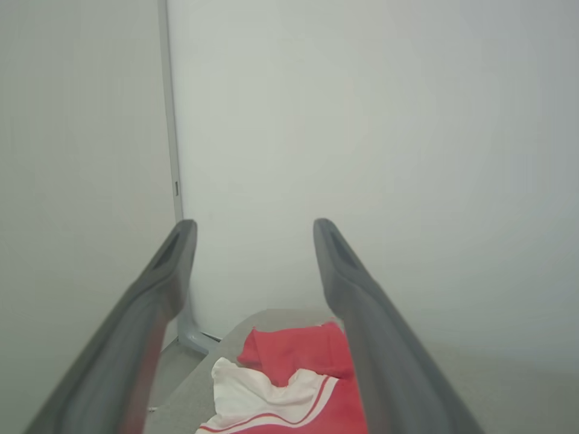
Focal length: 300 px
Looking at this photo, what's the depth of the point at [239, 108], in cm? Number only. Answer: 65.7
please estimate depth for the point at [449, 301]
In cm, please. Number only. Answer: 60.2
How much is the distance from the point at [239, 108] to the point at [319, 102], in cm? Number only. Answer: 18.7
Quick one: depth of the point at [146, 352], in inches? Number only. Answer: 2.5
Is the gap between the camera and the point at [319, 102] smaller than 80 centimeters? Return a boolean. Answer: True
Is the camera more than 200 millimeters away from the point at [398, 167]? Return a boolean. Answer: True
